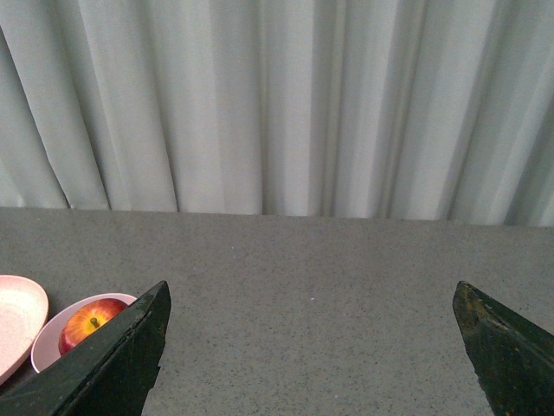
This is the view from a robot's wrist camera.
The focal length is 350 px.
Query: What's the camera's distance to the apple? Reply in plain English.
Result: It's 367 millimetres away.
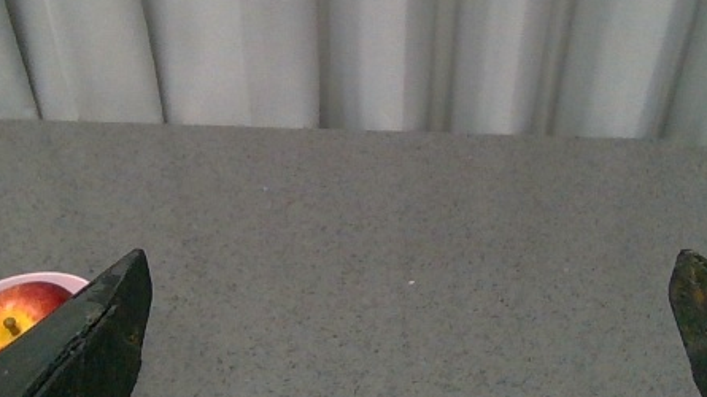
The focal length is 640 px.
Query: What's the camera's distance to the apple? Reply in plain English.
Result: It's 368 millimetres away.
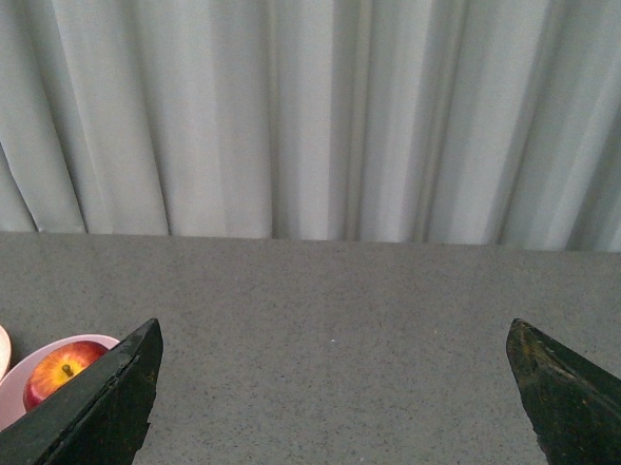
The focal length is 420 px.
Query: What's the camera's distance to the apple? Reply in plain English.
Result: It's 367 millimetres away.
